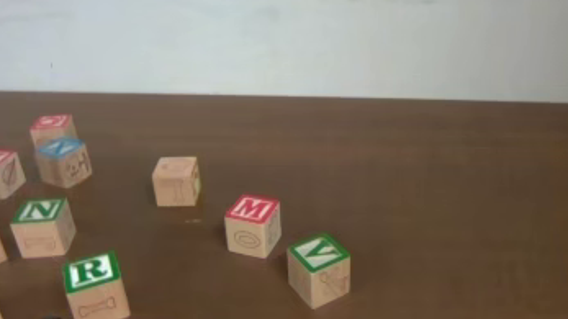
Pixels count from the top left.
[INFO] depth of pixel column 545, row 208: 41.5 cm
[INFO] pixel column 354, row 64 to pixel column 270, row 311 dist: 34.9 cm
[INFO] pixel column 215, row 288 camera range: 35.6 cm
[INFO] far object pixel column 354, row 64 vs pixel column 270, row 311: pixel column 354, row 64
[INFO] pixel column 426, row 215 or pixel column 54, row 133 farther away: pixel column 54, row 133
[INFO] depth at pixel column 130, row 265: 38.1 cm
